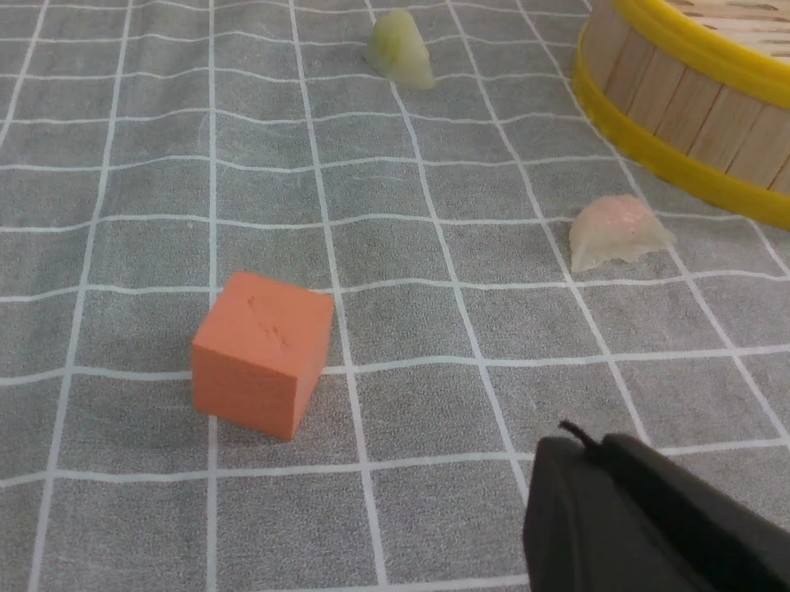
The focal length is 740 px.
depth check: the orange cube vs the pinkish dumpling, which is farther
(A) the pinkish dumpling
(B) the orange cube
Answer:
(A)
Could you tell me the width of the pinkish dumpling?
Answer:
3.0 centimeters
Actual length of the pinkish dumpling, please.
(A) 1.2 centimeters
(B) 4.2 centimeters
(C) 2.2 centimeters
Answer:
(B)
